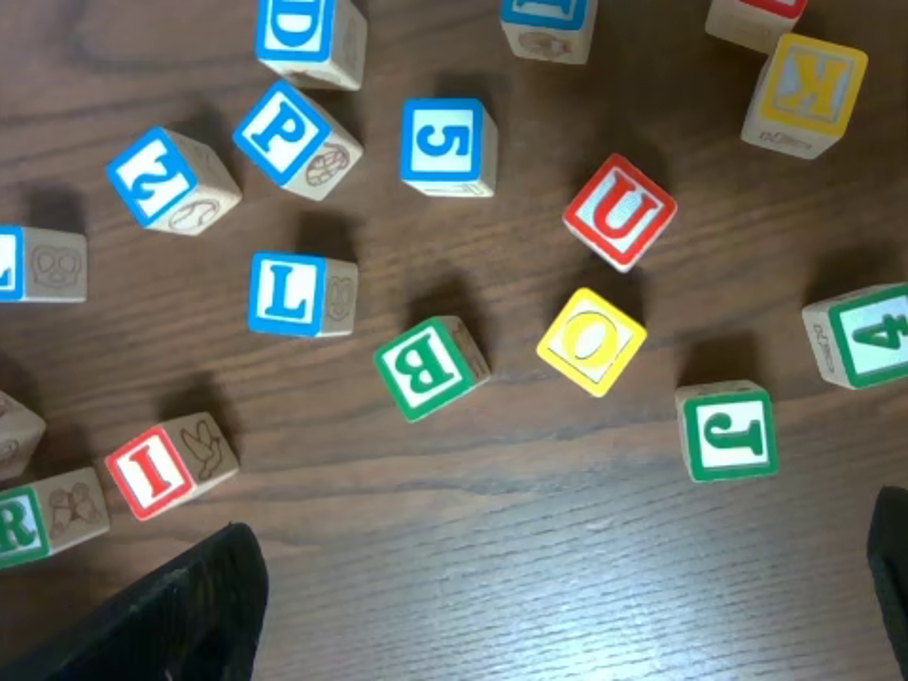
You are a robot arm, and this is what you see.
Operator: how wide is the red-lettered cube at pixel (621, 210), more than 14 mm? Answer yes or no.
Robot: Yes.
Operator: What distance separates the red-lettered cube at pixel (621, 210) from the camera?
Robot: 218 mm.
